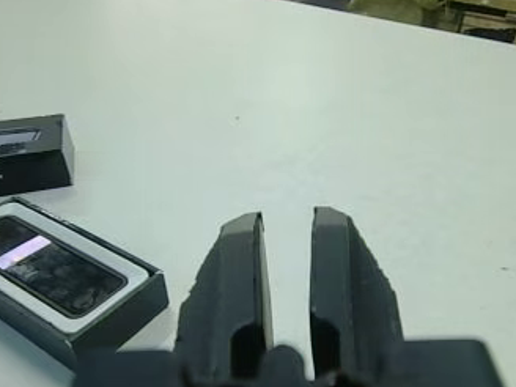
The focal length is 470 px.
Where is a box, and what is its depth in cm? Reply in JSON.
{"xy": [115, 321], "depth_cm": 19.1}
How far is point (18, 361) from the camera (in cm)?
19.0
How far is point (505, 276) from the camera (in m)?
0.242
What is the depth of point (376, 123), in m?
0.388
